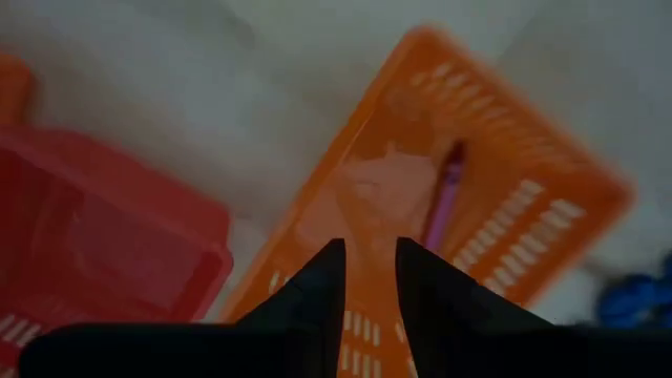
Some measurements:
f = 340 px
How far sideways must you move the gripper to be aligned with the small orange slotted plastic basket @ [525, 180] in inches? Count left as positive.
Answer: -3.5
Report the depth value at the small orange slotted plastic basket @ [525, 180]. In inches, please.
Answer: 7.2
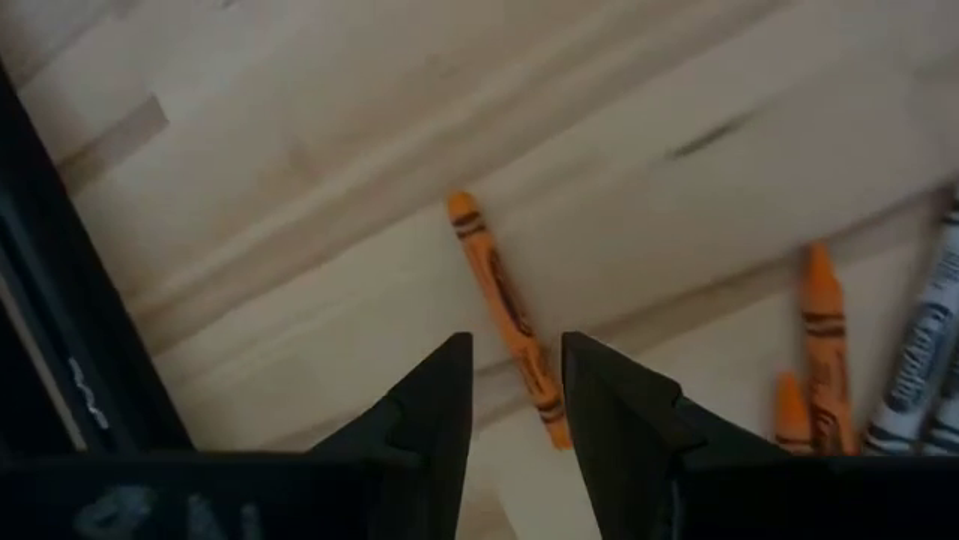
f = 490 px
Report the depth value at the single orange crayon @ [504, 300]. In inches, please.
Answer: 5.9
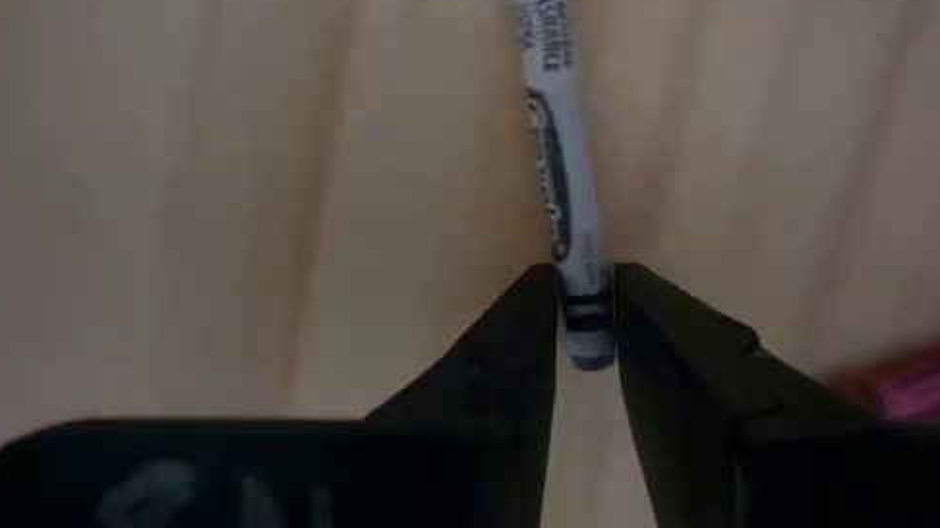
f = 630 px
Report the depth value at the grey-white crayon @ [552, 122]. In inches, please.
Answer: 3.8
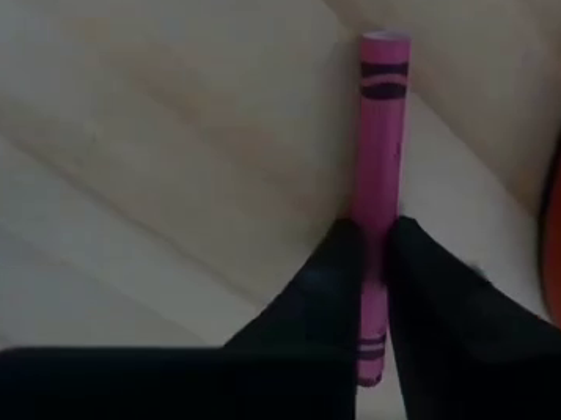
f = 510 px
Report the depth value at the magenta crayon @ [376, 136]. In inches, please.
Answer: 3.5
